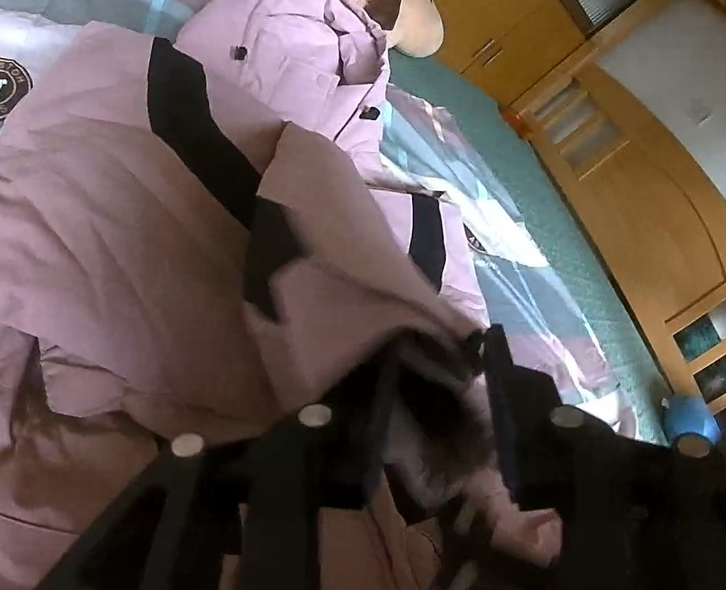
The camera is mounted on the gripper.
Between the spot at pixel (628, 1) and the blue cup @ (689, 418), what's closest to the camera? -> blue cup @ (689, 418)
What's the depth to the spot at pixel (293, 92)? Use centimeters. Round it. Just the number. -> 40
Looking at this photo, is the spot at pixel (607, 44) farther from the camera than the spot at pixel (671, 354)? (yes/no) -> Yes.
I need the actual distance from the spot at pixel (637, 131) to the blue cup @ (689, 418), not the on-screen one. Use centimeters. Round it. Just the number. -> 98
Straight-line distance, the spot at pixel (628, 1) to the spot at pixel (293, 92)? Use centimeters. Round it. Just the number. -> 162
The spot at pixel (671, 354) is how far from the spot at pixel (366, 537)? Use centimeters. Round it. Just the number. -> 120
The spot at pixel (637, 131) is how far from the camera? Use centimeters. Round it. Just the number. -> 116
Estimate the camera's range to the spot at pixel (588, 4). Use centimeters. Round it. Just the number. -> 116
